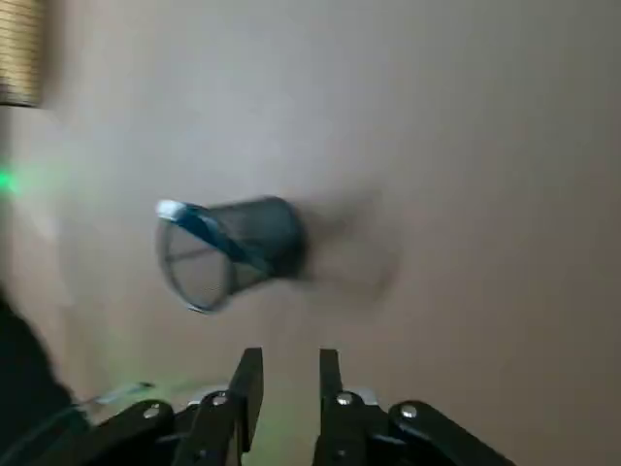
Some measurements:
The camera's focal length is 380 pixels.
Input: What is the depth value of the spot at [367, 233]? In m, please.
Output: 0.304 m
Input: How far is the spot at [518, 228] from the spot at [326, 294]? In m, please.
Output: 0.165 m
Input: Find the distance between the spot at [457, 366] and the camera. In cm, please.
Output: 28.1 cm
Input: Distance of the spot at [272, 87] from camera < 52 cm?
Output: yes
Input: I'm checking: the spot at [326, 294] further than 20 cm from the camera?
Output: yes
